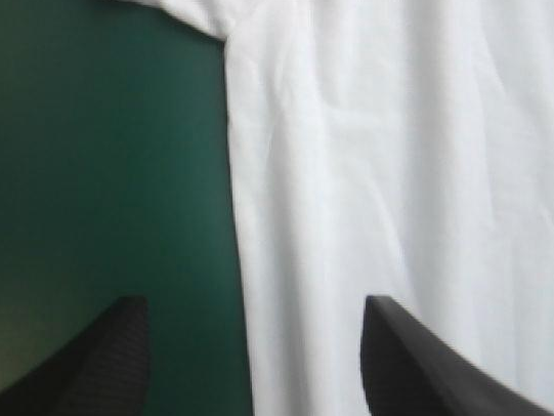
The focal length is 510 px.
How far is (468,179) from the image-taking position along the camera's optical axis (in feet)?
0.713

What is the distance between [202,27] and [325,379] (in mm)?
155

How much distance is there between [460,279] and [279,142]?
0.302 ft

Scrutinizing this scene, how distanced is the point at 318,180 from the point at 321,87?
45mm

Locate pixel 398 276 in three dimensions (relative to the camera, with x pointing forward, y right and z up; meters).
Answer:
(0.205, 0.048, -0.027)

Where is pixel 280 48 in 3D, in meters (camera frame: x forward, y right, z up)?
(0.222, 0.001, 0.070)

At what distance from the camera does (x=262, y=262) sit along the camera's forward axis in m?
0.205

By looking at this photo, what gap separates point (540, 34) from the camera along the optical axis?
0.764 feet

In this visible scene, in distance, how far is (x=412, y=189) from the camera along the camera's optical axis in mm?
214

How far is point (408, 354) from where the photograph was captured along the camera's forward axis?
0.091 metres

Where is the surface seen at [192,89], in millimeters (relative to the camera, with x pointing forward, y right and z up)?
(215, -36, 51)

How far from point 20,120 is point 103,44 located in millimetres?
47

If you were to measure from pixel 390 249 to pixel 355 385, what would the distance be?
5.5cm

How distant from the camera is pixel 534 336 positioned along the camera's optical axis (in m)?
0.208

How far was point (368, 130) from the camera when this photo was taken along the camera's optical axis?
8.55 inches

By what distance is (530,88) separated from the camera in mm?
227

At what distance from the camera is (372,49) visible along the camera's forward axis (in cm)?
22.5

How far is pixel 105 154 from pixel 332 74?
103mm
